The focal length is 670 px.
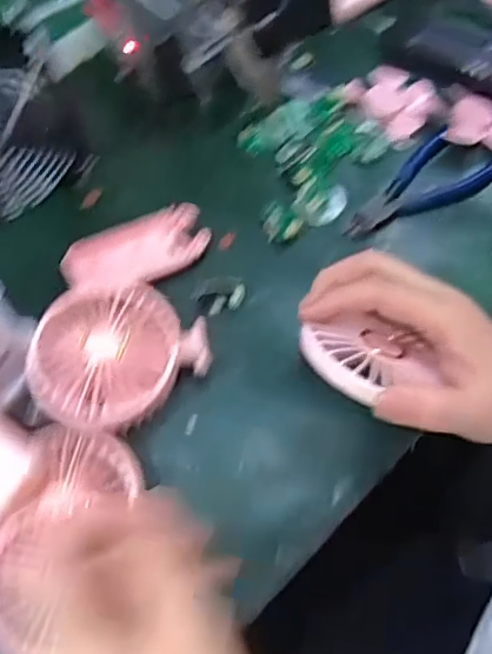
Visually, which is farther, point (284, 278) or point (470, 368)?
point (284, 278)

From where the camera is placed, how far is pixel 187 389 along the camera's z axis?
17.52 inches

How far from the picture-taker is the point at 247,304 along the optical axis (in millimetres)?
459

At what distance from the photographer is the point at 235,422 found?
0.438 meters

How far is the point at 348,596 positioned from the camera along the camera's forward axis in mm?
528

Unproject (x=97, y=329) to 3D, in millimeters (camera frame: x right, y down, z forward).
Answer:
(-93, 2, 421)

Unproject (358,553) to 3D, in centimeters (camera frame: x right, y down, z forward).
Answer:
(8.8, 17.8, 53.6)

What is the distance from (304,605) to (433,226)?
304 millimetres

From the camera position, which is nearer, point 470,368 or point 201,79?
point 470,368

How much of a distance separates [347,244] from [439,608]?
0.942 ft

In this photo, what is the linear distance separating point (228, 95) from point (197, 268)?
0.157m

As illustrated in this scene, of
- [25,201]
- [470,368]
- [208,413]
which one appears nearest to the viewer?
[470,368]

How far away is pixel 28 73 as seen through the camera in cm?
42.1

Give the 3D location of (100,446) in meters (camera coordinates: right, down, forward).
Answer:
(-0.087, 0.071, 0.406)

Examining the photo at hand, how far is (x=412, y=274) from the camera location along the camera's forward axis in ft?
1.222

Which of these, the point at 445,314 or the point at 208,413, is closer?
the point at 445,314

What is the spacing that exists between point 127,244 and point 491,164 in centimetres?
27.3

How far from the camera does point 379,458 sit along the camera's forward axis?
0.418 metres

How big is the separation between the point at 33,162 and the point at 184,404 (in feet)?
0.662

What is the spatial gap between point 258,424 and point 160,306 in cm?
9.8

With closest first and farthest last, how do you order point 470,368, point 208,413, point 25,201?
point 470,368
point 208,413
point 25,201

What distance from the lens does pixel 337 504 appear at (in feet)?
1.355

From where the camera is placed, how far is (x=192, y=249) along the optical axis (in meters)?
0.469
